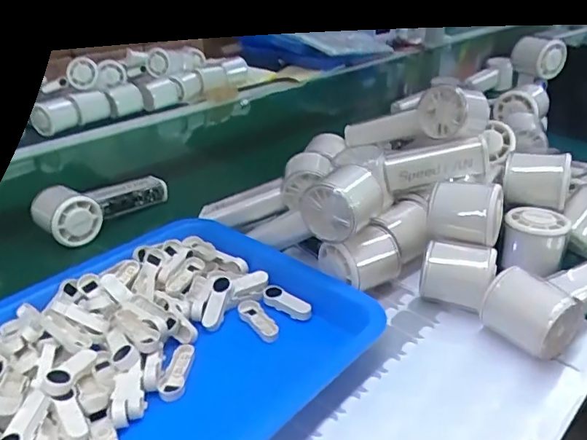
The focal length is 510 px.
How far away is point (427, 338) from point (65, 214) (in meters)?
0.39

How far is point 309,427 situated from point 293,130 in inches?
31.71

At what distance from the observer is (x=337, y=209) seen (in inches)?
17.10

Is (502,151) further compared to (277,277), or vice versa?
(502,151)

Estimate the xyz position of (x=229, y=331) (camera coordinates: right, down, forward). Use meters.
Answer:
(-0.054, 0.094, 0.437)

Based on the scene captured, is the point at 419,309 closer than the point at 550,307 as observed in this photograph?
No

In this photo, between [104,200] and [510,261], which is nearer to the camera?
[510,261]

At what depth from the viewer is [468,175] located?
524 mm

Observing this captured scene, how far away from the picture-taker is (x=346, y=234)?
1.447ft

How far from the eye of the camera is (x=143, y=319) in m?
0.41

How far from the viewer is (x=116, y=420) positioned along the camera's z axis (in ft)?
1.15

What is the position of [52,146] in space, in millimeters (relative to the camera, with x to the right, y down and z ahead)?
(-441, -134, 941)

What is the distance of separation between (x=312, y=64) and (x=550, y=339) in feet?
3.30

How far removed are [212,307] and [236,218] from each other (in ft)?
0.42

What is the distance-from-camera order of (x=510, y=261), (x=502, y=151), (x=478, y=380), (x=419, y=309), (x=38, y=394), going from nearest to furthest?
(x=38, y=394), (x=478, y=380), (x=419, y=309), (x=510, y=261), (x=502, y=151)

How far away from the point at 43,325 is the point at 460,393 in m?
0.33

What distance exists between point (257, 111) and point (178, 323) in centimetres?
71.4

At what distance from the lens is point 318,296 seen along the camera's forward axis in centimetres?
44.9

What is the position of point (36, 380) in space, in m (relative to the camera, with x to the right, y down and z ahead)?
(-0.179, 0.112, 0.358)

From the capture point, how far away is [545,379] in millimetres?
393

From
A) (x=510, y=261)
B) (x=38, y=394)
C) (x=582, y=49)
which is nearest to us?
(x=38, y=394)

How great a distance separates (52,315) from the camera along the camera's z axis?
0.41 meters

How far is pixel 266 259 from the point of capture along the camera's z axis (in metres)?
0.49
